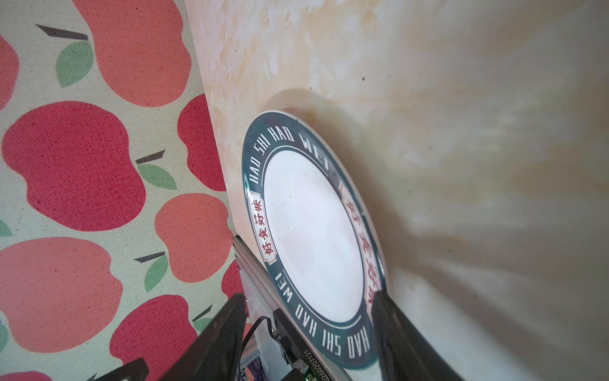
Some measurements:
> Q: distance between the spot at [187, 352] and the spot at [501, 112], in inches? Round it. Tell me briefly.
5 inches
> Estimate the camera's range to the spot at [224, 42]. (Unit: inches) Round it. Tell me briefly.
Close to 9 inches.
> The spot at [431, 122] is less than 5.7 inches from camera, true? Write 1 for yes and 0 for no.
1
